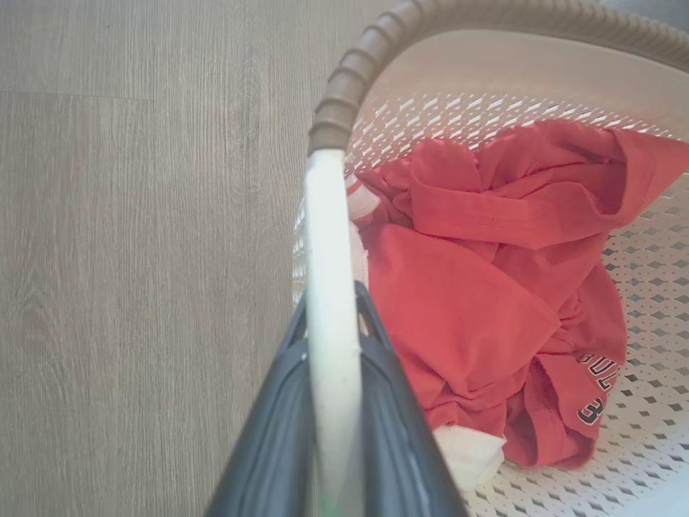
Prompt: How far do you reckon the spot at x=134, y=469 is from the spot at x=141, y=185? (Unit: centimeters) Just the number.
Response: 30.0

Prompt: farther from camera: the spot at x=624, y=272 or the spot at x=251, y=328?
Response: spot at x=251, y=328

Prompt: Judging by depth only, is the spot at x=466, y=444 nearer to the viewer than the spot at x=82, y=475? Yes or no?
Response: yes

